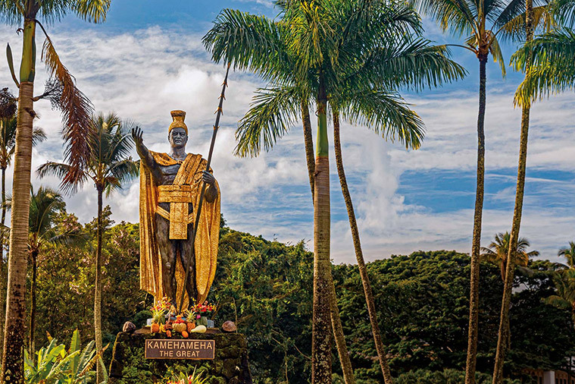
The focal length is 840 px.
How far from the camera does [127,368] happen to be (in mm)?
14019

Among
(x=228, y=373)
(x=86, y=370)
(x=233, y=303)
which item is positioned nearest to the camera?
(x=228, y=373)

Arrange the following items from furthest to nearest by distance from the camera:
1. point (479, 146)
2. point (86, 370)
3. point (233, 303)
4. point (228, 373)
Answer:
point (233, 303) > point (479, 146) > point (86, 370) > point (228, 373)

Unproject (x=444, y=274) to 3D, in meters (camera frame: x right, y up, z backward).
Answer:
(6.65, -3.48, -36.00)

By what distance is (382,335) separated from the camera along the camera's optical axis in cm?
3538

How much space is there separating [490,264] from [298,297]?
30.0ft

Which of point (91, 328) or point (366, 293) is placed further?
point (91, 328)

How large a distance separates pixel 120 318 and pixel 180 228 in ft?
60.2

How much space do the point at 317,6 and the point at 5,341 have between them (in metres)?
8.77

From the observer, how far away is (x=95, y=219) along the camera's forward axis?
3401cm

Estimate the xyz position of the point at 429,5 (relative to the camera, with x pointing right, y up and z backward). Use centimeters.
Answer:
(368, 481, -2180)

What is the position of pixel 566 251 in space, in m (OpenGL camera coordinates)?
(14.25, -3.04, -43.45)

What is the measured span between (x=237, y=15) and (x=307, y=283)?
55.9ft

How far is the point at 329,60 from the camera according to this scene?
1699 centimetres

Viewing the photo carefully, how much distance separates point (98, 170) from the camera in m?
29.0

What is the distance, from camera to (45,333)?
3196 cm

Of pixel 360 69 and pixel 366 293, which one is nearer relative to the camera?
pixel 360 69

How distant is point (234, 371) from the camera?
14.1 metres

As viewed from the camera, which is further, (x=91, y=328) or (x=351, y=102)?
(x=91, y=328)

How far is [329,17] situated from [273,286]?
55.9ft

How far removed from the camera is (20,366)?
13656 mm

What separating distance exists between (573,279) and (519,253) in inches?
119

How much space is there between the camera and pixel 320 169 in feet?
54.4
